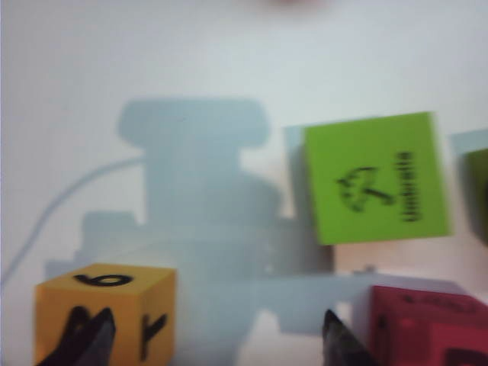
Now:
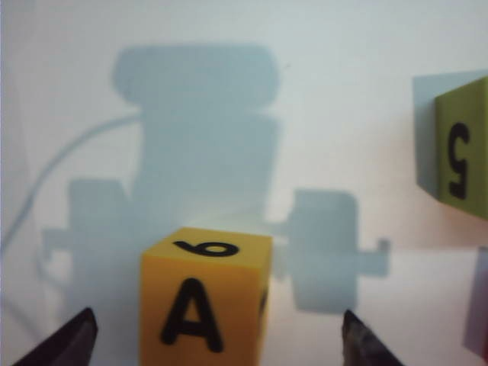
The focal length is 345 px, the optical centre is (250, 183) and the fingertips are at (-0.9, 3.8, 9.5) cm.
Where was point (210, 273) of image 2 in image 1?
[94, 301]
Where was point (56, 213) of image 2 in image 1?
out of view
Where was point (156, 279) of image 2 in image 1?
[48, 308]
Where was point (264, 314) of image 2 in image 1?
[161, 339]
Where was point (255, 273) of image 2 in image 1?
[132, 300]
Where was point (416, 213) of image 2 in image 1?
[295, 242]
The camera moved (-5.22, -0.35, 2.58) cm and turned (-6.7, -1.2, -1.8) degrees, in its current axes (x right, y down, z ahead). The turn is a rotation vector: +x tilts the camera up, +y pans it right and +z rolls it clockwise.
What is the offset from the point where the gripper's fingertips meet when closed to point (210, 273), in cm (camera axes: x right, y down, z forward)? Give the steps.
Same point in image 1: (94, 301)
Lens distortion: small
Corrected for the turn = (94, 301) rotated by (6.7, 1.2, 1.8) degrees = (104, 252)
Shift in x = 104 - 210 = -106 px
Pixels from centre = 104 - 250 = -146 px
Depth = (focal length * move right - pixels from centre * move ahead) / shift = (345 * (-5.22) - (-146) * 2.58) / (-106) = (-1800.9 - (-376.68)) / (-106) = -1424.22 / (-106) = 13.4 cm
Right of the camera = (x - centre x) * depth / focal length = (210 - 250) * 13.4 / 345 = -1.6 cm
Down from the camera = (y - centre y) * depth / focal length = (273 - 183) * 13.4 / 345 = 3.5 cm
From the fingertips = (right, down, depth) - fingertips = (-1.6, 3.5, 13.4) - (-0.9, 3.8, 9.5) = (-0.7, -0.3, 3.9) cm
If I closed now, would that point be between the fingertips? no
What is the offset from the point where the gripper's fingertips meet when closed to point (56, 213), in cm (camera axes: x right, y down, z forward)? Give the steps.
Same point in image 1: out of view, so can't triangulate
Estimated depth: about 20.5 cm
Right of the camera: about -11.4 cm
Down from the camera: about 1.7 cm
From the fingertips = (right, down, depth) - fingertips = (-11.4, 1.7, 20.5) - (-0.9, 3.8, 9.5) = (-10.5, -2.1, 11.0) cm
If I closed now, would that point be between the fingertips? no
